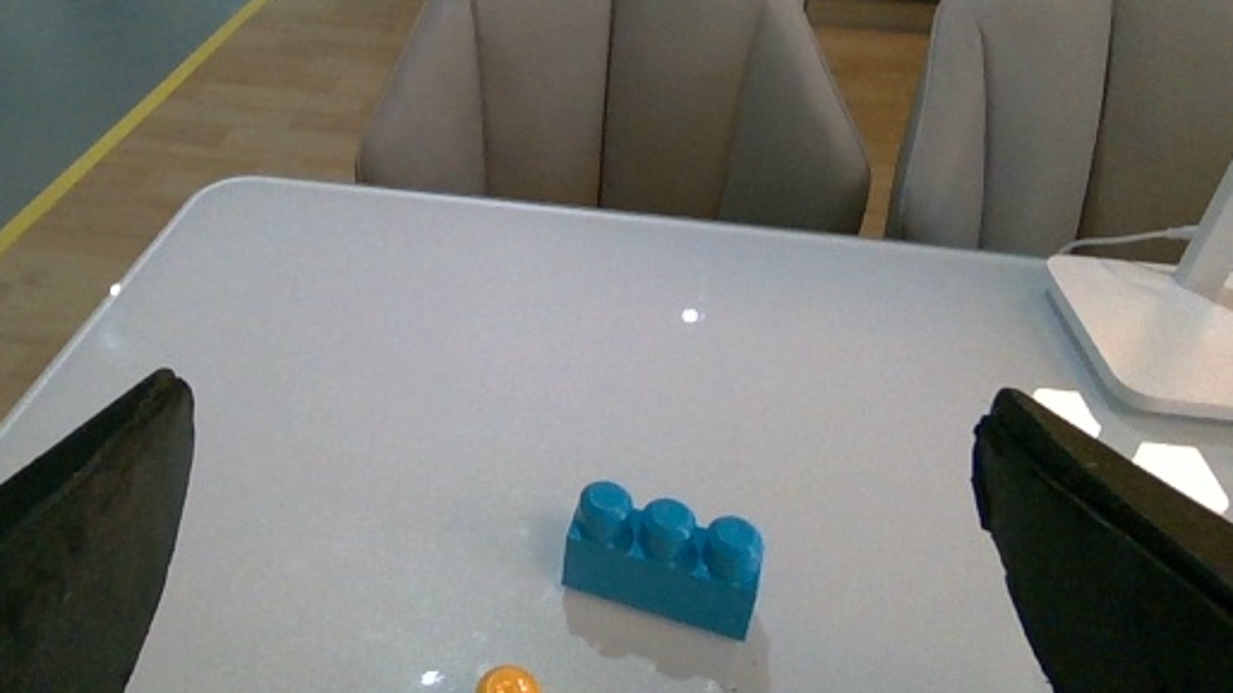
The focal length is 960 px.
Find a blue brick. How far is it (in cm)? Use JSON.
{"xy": [646, 557], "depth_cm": 45.6}
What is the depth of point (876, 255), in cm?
79.3
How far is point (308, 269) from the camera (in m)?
0.749
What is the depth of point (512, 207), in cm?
85.0
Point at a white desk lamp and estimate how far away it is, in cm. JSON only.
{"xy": [1174, 339], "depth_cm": 66.1}
